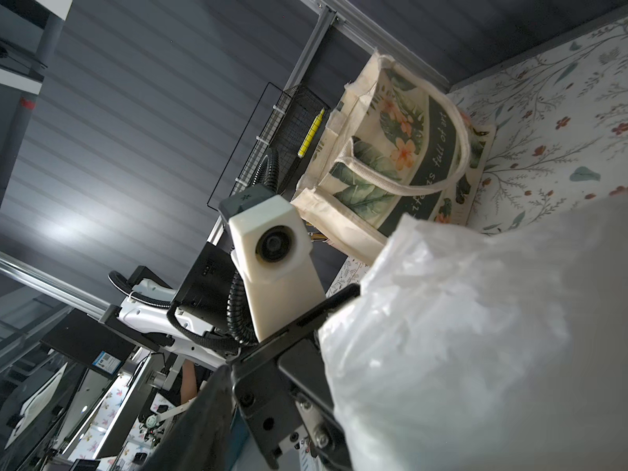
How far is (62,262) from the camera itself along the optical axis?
72.6cm

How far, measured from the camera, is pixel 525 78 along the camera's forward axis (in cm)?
48.1

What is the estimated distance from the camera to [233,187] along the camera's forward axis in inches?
29.73

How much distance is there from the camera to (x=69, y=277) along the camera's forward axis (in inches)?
29.06

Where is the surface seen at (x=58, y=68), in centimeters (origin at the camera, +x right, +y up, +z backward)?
(-65.8, 40.4, -62.2)

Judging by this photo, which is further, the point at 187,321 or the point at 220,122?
the point at 220,122

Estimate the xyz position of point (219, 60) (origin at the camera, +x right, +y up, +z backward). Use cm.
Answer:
(-25.5, 43.9, -67.9)

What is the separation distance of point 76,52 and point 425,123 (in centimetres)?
85.2

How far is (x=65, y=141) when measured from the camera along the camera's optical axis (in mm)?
660

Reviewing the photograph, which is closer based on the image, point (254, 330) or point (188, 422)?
point (188, 422)

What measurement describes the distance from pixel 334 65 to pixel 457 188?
1.625ft

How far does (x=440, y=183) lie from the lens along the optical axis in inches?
14.46

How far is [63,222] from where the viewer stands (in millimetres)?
703

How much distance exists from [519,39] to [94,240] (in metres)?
1.120

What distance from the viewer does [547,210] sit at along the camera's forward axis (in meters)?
0.342

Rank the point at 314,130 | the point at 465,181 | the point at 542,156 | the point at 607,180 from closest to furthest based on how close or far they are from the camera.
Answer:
the point at 607,180, the point at 542,156, the point at 465,181, the point at 314,130

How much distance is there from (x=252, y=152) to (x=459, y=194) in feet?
1.705

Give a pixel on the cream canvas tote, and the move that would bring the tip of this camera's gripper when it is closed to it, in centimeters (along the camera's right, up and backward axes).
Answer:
(400, 155), offset (12.5, 15.1, -27.5)
